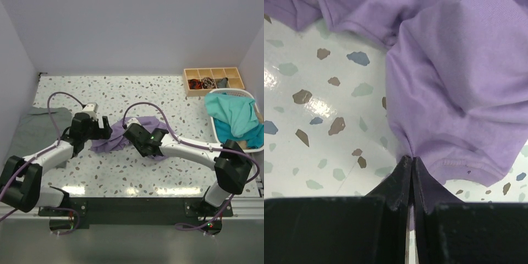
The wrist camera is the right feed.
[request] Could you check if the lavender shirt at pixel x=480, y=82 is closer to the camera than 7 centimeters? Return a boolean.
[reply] False
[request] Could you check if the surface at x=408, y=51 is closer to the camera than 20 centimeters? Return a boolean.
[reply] True
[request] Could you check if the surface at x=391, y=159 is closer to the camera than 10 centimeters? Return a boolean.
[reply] False
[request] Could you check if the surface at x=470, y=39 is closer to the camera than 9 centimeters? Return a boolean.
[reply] False
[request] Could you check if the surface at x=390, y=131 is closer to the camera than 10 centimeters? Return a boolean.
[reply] False
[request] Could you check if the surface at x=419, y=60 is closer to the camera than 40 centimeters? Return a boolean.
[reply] True
